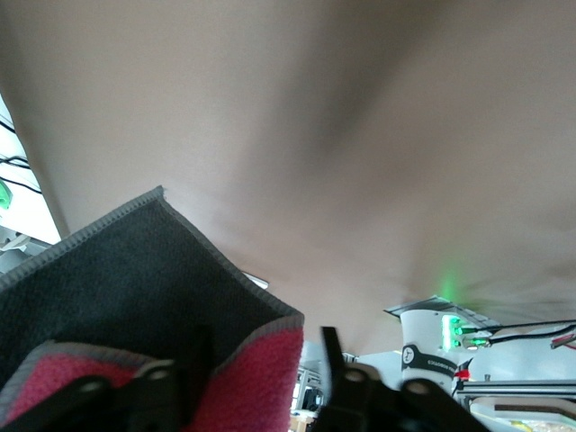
The camera sees the surface at <556, 321> at a depth of 748 millimeters.
The camera sees the surface at <214, 408> at a depth of 130 millimeters.
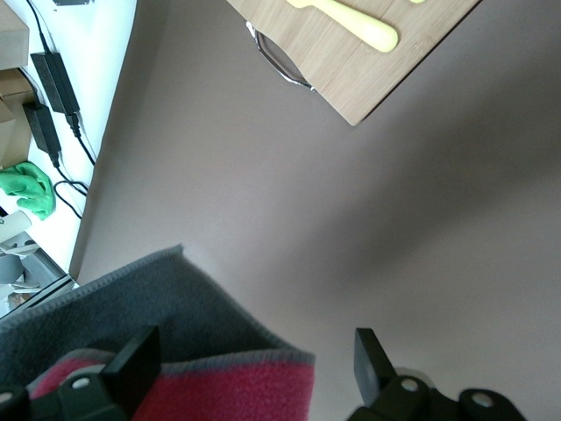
The camera sees the surface at <282, 303> at a depth of 639 millimeters.
The camera sees the surface at <361, 376> at a depth of 136 millimeters.
